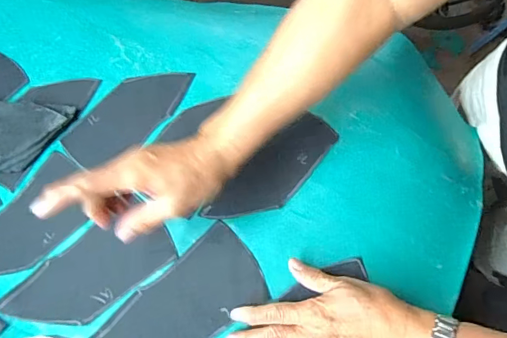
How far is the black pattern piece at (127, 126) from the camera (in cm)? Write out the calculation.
Opposite edges: (85, 168), (183, 73)
True span: about 16.9 cm
Apparent span = sqrt((183 - 85)^2 + (168 - 73)^2) = 136 px
Focal length: about 410 px
Distance = focal length * true span / apparent span = 410 * 16.9 / 136 = 50.9 cm
